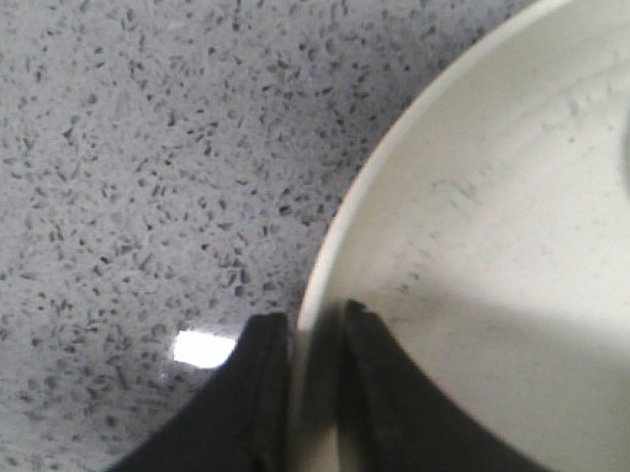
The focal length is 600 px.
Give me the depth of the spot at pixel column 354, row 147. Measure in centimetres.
13.9 centimeters
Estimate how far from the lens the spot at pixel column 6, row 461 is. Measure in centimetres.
14.7 centimeters
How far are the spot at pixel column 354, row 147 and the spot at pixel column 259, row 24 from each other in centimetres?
3.8 centimeters
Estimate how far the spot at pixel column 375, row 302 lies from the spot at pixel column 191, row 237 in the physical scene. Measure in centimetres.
4.6 centimeters
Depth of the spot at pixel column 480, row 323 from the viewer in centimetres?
13.3 centimeters
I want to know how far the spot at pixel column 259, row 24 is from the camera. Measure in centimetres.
14.3 centimeters
